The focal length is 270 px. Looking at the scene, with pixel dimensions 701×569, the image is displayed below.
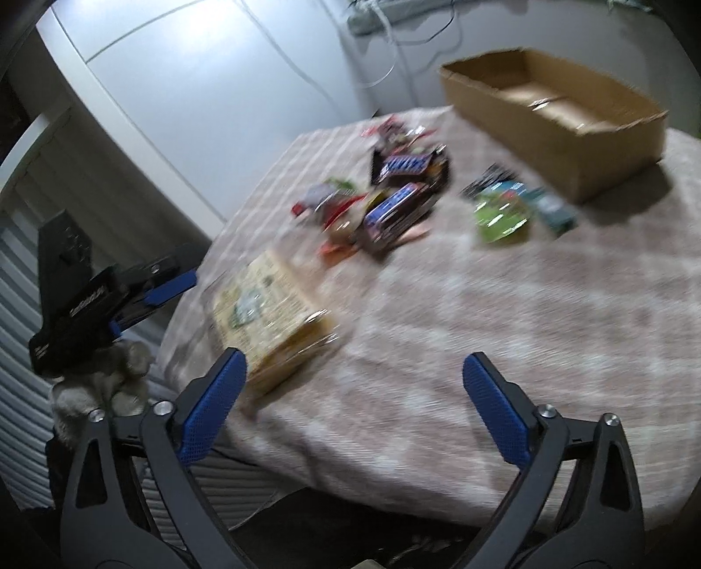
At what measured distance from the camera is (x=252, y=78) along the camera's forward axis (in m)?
0.383

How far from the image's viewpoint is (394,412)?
5.47 inches

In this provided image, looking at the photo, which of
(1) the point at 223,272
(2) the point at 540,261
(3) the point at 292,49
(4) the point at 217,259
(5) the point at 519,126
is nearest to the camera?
(2) the point at 540,261

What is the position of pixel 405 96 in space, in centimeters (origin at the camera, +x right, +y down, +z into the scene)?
(15.8, -54.2, 66.8)

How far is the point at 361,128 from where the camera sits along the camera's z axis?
378 mm

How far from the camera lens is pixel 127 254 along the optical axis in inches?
13.99

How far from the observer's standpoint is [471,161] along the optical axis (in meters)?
0.230

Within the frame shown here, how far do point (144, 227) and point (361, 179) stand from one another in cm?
39.4

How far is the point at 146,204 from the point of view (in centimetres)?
36.6

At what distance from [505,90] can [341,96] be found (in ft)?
1.482

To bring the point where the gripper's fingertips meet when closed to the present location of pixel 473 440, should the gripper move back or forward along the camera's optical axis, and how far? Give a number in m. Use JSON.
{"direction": "back", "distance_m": 0.019}

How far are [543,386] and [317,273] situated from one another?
0.190m

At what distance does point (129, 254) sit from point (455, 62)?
0.604 meters

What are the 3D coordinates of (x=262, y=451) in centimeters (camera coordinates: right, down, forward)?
(-6.6, 12.9, 15.9)

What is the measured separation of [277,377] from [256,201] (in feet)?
0.988

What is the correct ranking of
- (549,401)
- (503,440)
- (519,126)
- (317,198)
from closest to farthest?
(503,440) < (549,401) < (519,126) < (317,198)

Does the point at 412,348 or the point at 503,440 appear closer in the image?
the point at 503,440

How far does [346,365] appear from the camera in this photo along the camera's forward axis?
0.170 meters

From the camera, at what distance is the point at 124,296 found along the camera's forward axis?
0.123 meters

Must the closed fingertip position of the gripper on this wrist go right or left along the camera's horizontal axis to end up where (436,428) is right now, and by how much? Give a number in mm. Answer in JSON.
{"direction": "right", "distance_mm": 44}

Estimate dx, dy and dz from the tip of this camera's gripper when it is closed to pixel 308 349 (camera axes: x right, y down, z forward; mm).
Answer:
(-31, 11, 43)

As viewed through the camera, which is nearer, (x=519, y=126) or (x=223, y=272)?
(x=519, y=126)

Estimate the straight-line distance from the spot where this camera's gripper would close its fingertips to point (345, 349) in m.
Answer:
0.049

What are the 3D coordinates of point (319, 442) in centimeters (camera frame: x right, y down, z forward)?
(-2.1, 10.4, 14.5)

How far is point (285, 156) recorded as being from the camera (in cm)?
44.6

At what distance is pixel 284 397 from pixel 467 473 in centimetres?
13.1
